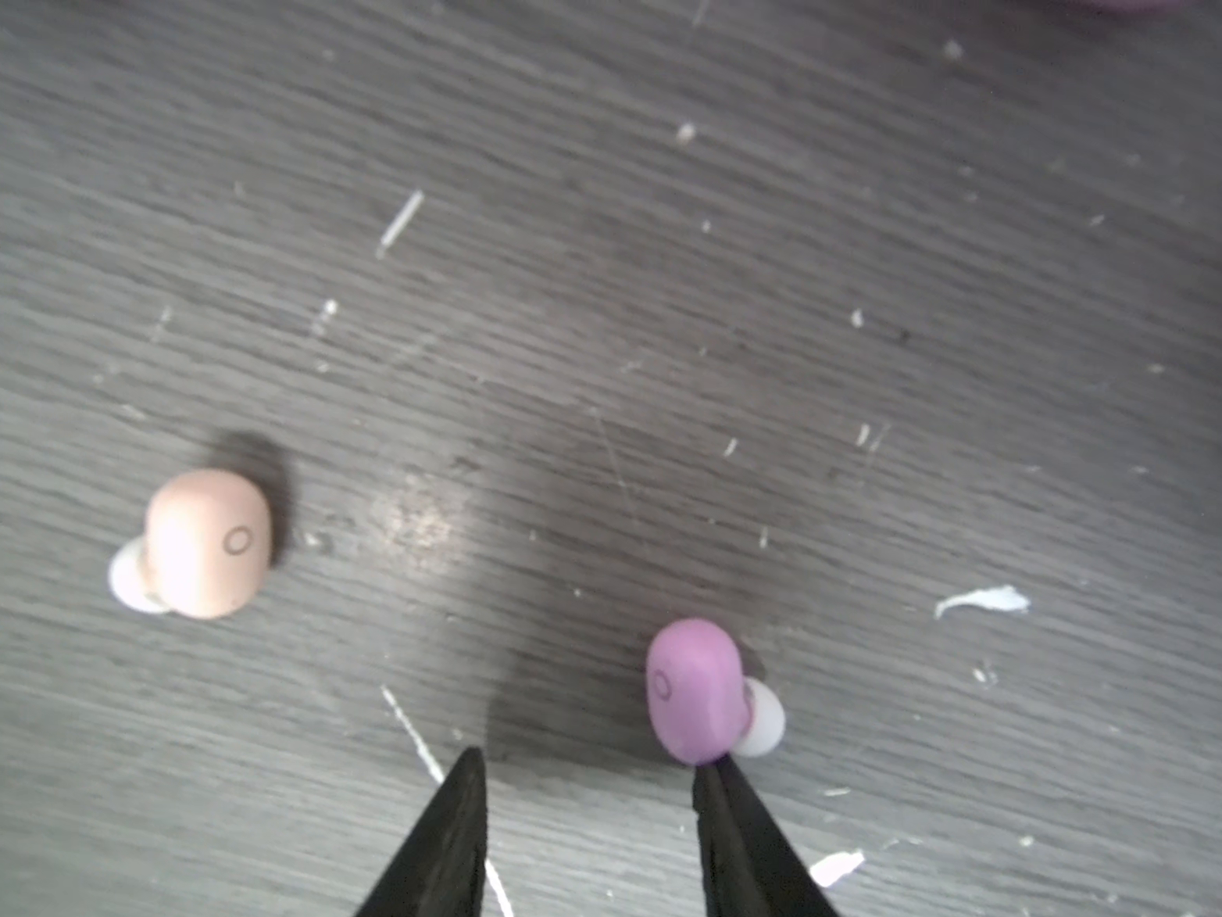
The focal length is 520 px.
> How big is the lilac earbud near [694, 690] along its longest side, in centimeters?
Approximately 2.8 centimeters.
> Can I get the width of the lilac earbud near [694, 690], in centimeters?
Best guess: 1.8 centimeters.
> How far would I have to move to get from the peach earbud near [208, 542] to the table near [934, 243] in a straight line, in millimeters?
Approximately 114 millimeters.
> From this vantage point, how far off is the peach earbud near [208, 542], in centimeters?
The peach earbud near [208, 542] sits about 7.7 centimeters away.
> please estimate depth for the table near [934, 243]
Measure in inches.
It's 3.1 inches away.
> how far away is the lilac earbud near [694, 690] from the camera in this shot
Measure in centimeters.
Roughly 8.7 centimeters.
